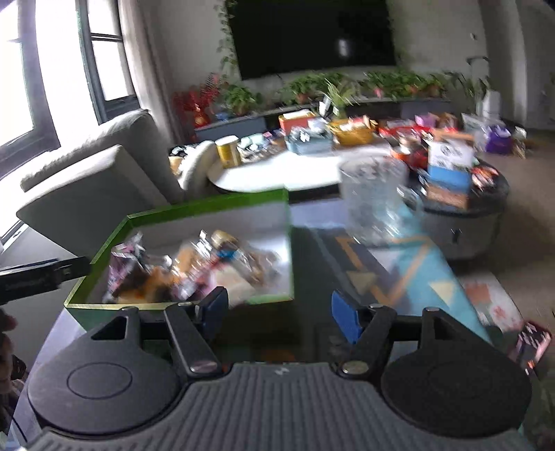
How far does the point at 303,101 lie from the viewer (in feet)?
7.052

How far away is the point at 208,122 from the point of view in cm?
230.3

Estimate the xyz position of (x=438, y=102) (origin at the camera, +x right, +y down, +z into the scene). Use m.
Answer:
(1.627, -1.330, 2.047)

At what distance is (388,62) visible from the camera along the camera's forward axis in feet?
6.598

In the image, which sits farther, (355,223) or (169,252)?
(169,252)

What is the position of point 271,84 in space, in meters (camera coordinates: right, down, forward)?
(-0.081, -1.422, 2.215)

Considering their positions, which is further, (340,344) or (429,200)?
(429,200)

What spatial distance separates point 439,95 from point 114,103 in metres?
3.050

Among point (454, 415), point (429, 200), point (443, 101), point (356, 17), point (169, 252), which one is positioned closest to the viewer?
point (454, 415)

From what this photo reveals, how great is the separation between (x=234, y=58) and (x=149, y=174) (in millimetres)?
2016

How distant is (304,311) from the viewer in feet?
0.851

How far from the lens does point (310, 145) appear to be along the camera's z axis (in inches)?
35.92

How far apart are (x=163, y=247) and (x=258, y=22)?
240.0cm

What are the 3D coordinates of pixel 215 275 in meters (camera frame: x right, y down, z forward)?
(-0.068, 0.046, 0.263)

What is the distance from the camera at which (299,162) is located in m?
0.891

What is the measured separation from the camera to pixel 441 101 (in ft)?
6.624

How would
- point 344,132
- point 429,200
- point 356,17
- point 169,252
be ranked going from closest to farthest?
point 169,252 < point 429,200 < point 344,132 < point 356,17

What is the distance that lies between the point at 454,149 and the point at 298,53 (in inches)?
80.70

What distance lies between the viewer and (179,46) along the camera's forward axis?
1.899m

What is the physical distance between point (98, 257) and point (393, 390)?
1.246 ft

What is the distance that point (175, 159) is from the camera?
1208 mm

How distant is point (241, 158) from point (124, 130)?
531 millimetres
